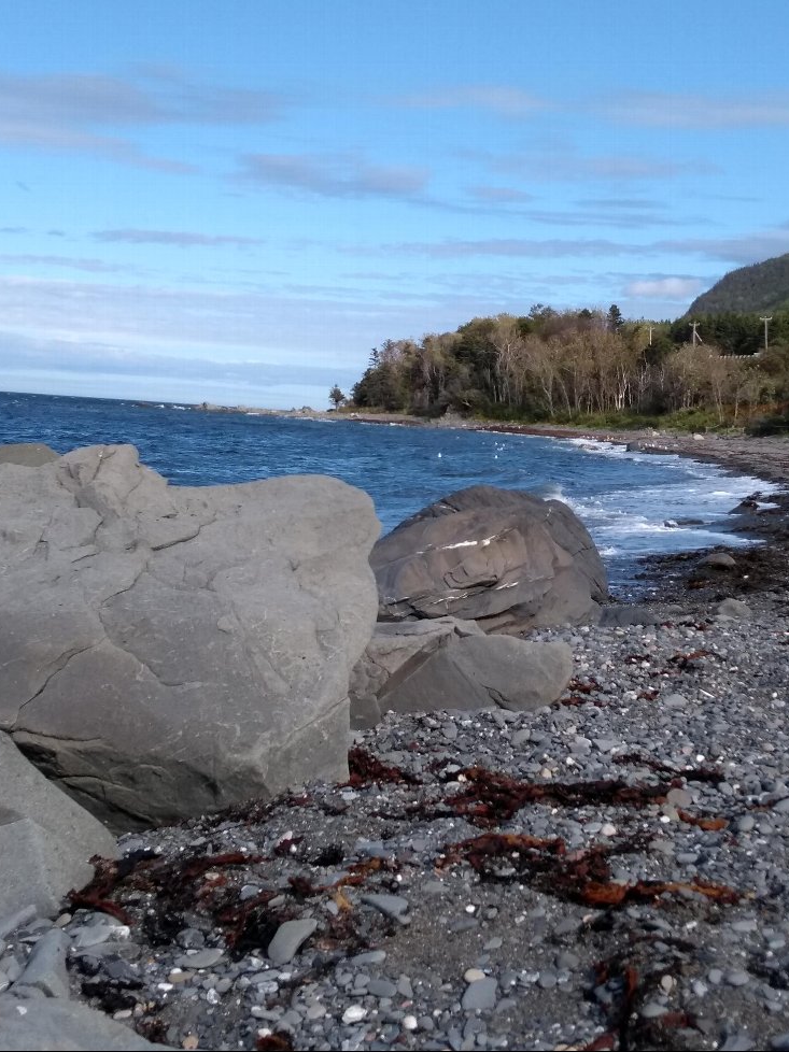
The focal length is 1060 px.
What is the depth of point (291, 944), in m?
5.059
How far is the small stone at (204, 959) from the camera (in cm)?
499.2
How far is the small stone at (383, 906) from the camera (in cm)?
540.0
